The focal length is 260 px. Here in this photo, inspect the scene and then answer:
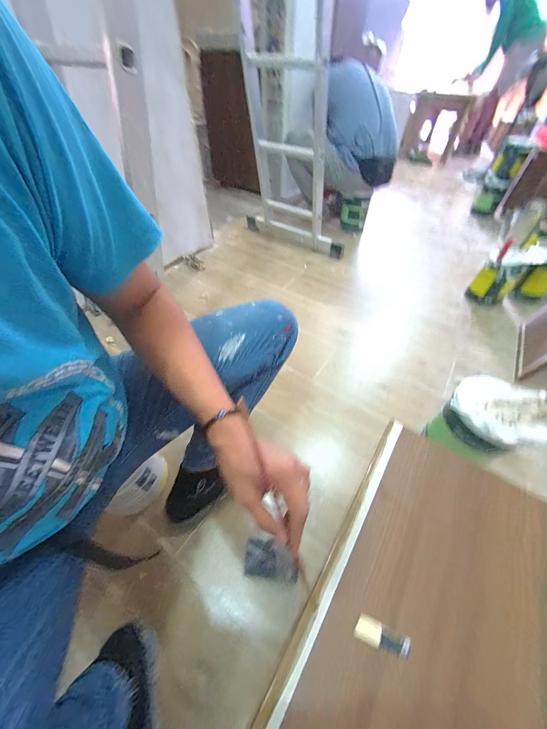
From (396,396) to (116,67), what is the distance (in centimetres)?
105.4

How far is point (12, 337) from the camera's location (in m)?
0.19

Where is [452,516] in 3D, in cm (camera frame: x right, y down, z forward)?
(30.4, 25.9, 43.2)

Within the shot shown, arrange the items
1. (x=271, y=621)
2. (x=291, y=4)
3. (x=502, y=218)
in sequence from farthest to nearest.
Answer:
(x=502, y=218) > (x=291, y=4) > (x=271, y=621)

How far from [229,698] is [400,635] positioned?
354mm

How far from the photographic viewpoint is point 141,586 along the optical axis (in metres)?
0.54

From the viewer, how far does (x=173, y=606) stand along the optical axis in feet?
1.70

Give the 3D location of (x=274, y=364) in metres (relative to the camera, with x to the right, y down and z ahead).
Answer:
(0.003, 0.000, 0.489)

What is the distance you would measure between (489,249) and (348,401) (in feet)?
4.31

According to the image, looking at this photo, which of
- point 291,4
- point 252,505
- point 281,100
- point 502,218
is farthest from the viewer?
point 502,218

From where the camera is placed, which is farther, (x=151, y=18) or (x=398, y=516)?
(x=151, y=18)

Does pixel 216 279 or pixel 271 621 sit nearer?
pixel 271 621

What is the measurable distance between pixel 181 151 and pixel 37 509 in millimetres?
1478

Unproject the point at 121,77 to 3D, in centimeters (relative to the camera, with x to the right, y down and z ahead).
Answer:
(-29.3, -55.5, 51.0)

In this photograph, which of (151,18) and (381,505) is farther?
(151,18)

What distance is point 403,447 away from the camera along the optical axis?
0.52 meters

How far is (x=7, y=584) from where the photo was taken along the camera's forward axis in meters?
0.25

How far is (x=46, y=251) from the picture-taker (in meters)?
0.20

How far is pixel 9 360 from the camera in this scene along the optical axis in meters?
0.18

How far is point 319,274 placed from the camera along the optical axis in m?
1.40

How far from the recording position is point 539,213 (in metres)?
1.41

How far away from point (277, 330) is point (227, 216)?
181.2 centimetres

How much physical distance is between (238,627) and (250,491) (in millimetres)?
430
